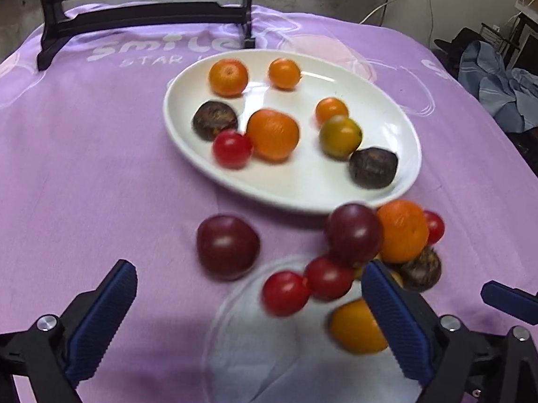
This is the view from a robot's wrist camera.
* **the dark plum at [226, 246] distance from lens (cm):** 16.4
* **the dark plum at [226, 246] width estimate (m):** 0.039
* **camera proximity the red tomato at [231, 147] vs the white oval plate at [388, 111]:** red tomato
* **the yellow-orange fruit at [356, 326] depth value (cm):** 14.2
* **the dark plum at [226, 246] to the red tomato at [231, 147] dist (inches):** 3.4
